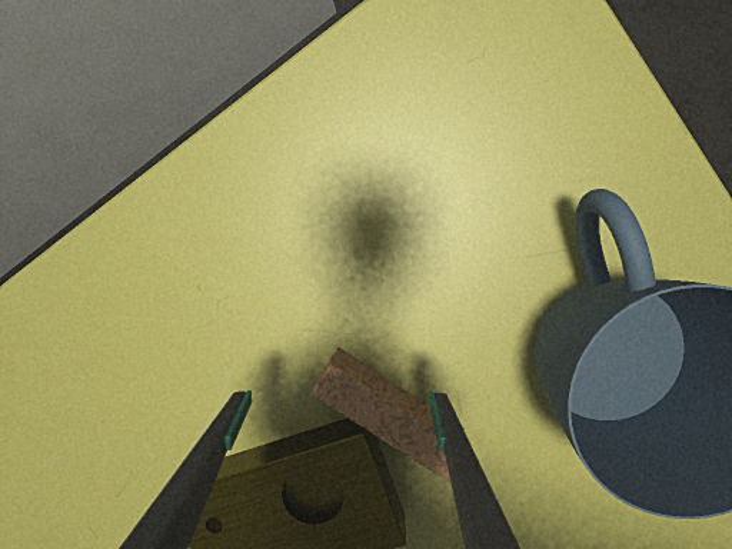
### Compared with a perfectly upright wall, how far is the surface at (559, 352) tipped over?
~6 deg

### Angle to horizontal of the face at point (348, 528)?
~0 deg

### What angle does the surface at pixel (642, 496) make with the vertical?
~3 deg

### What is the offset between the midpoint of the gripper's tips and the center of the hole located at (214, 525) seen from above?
~0.11 m

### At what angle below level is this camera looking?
~82 deg

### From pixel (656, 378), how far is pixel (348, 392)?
~0.16 m

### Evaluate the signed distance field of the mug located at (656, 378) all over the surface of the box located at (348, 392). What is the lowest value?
~0.04 m

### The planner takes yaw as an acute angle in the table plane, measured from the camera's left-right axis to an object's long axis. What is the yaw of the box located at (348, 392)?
~33 deg

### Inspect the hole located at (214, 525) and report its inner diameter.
~0.01 m

